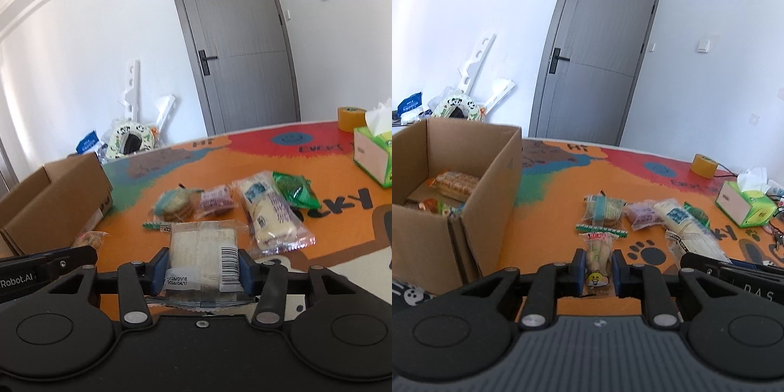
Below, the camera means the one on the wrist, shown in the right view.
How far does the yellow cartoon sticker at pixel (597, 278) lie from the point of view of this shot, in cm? 12.6 centimeters
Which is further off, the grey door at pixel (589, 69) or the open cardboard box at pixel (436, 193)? the grey door
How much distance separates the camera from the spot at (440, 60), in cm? 129.6 centimeters
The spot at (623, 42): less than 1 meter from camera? no
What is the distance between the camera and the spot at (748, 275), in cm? 11.1 centimeters
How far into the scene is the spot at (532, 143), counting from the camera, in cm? 52.4 centimeters
